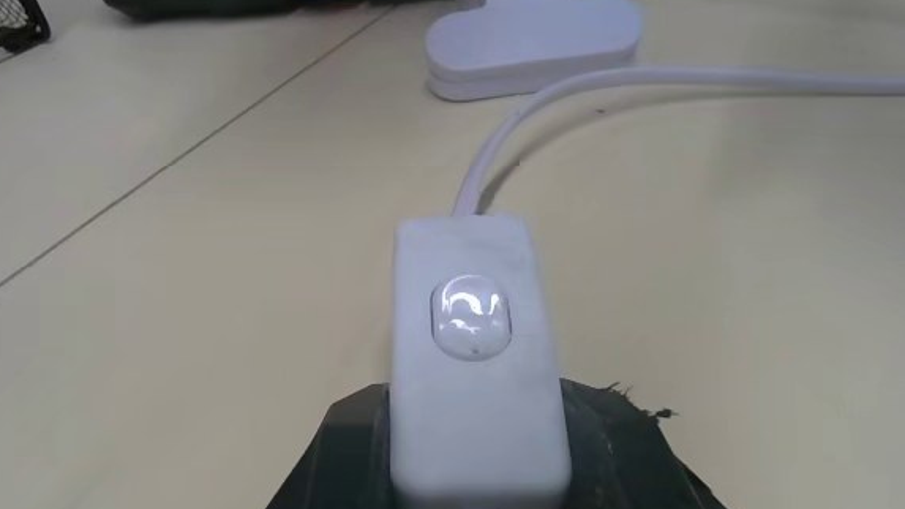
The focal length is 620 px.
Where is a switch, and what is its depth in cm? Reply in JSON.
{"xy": [468, 351], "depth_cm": 8.5}
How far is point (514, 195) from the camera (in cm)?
17.0
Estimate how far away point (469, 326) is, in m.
0.087
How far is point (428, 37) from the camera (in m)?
0.218
